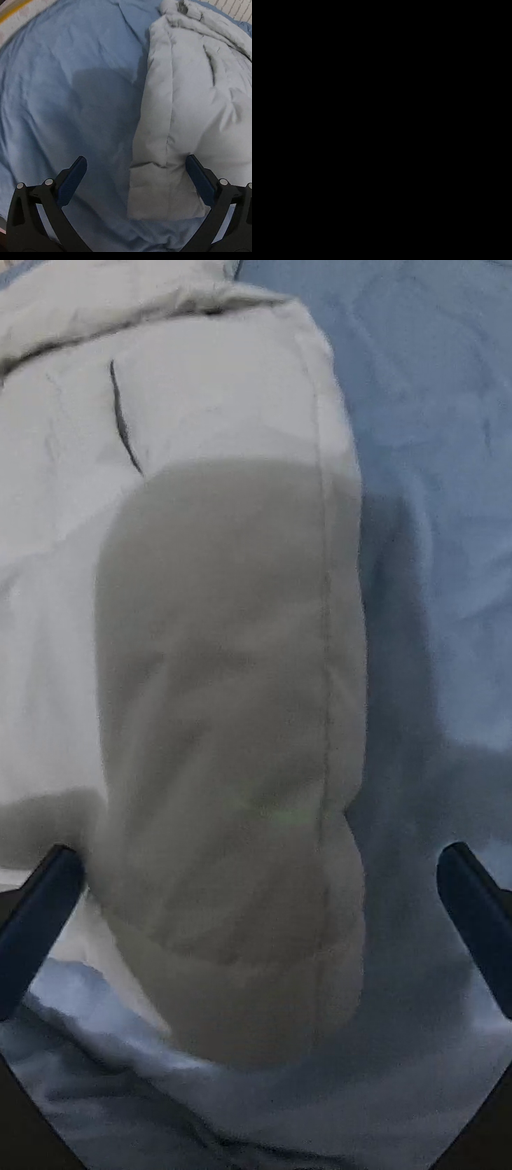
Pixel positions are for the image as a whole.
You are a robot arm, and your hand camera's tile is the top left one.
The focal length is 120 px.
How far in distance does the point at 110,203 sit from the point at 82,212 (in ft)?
0.138

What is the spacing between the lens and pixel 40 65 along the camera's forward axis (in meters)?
0.175

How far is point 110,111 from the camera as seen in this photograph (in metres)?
0.167

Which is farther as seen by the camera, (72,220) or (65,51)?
(65,51)

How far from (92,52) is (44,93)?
11.2 cm

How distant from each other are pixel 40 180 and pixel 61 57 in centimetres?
21.5

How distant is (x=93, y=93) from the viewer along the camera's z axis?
173mm

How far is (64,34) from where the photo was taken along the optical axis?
0.592 feet

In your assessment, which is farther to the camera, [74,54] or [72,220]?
[74,54]

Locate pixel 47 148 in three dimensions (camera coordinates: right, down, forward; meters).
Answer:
(-0.115, 0.032, 0.149)

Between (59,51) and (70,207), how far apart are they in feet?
0.874

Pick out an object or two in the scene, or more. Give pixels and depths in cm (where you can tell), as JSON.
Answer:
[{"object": "blue bed sheet", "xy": [57, 77], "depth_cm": 17.9}, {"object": "light grey padded jacket", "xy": [203, 101]}]

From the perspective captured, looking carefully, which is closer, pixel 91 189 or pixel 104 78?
pixel 91 189

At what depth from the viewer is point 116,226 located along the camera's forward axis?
0.121 meters

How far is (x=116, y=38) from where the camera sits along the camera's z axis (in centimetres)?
19.1

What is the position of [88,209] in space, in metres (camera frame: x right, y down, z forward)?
(-0.052, 0.109, 0.128)

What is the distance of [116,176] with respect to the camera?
0.143 meters

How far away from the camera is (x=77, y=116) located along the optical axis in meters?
0.164
